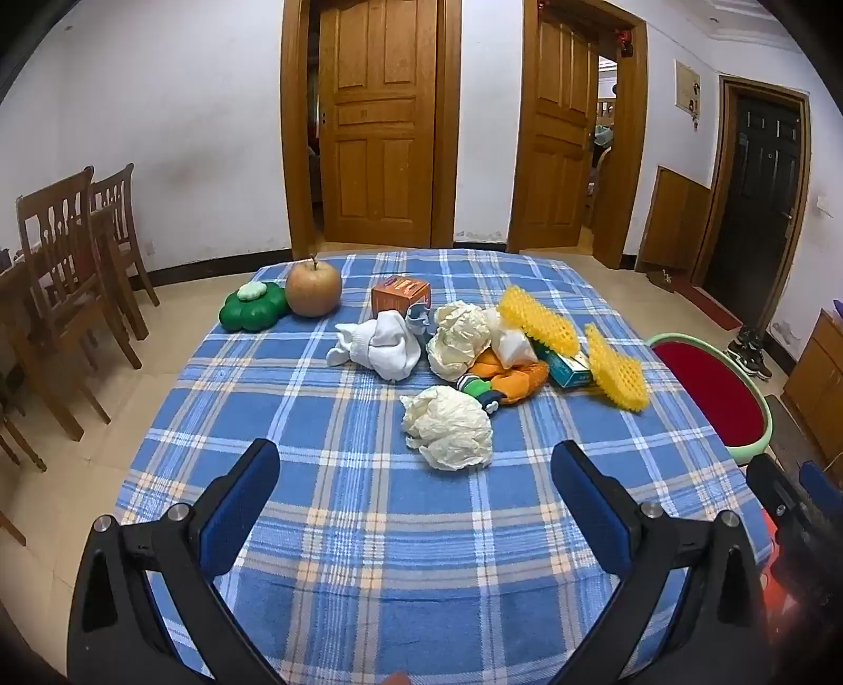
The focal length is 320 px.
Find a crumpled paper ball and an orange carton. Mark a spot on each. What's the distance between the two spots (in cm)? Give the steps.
Crumpled paper ball: at (448, 427), depth: about 20.1 cm
Orange carton: at (400, 294), depth: about 32.7 cm
Gap in the image plane: about 11.1 cm
Depth gap = 32.7 - 20.1 = 12.6 cm
Total distance = sqrt(gap in the image plane^2 + depth gap^2) = sqrt(11.1^2 + 12.6^2) = 16.8 cm
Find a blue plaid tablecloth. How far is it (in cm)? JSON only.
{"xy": [368, 527], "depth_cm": 17.6}
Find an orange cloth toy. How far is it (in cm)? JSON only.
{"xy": [513, 380], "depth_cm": 25.5}
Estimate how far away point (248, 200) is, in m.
1.592
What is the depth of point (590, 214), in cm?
268.7
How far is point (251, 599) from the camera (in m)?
0.125
